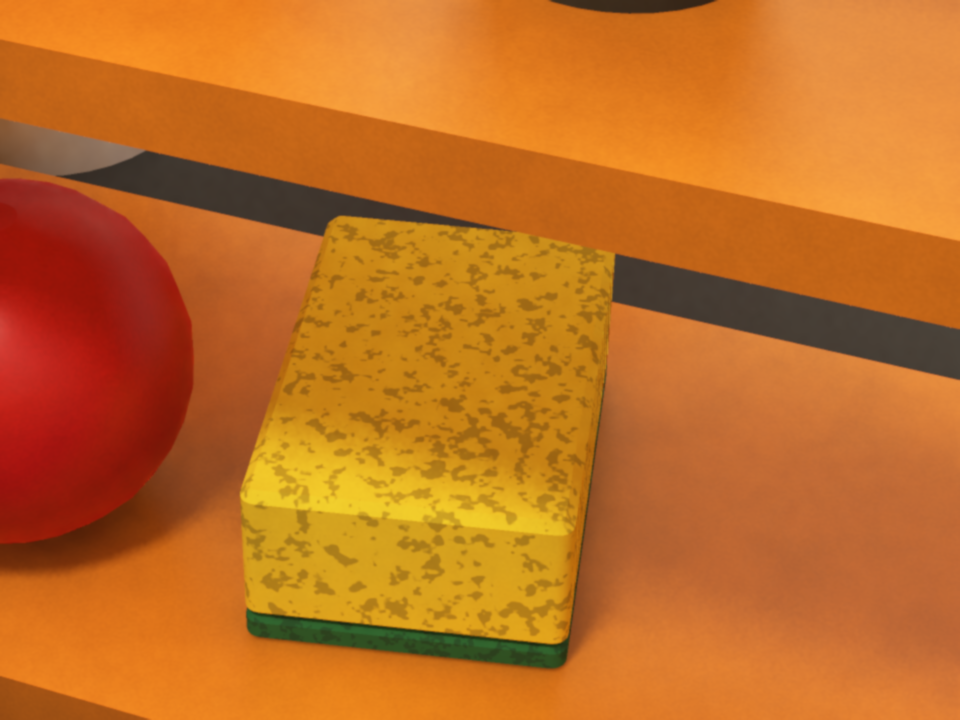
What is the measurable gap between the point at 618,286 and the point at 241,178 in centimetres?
11.3

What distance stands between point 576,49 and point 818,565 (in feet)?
0.55

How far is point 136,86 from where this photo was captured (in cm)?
36.6

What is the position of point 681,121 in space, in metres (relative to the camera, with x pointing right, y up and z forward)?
(0.031, 0.037, 0.354)

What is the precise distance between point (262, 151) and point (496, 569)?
4.80 inches

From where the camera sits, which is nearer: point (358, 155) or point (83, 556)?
point (358, 155)

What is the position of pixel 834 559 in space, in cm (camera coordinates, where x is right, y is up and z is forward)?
(7.7, -4.3, 49.8)

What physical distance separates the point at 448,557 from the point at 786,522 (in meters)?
0.09

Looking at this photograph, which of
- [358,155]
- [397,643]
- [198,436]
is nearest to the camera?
[358,155]

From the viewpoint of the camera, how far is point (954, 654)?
18.72 inches

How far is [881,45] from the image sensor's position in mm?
375

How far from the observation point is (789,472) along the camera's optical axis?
1.709 feet

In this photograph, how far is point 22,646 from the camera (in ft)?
1.54

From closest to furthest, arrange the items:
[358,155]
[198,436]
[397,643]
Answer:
[358,155] < [397,643] < [198,436]

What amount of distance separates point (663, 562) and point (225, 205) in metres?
0.19

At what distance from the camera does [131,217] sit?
0.60 m

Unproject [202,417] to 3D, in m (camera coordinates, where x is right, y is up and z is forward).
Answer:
(-0.064, -0.013, 0.532)

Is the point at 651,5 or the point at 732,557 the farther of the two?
the point at 732,557

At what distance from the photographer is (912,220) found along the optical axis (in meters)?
0.33

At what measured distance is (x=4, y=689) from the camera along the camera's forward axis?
0.47 metres

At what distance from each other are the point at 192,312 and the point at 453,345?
3.86 inches

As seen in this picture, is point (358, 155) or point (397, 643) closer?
point (358, 155)

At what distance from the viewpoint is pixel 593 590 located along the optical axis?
48.8 centimetres
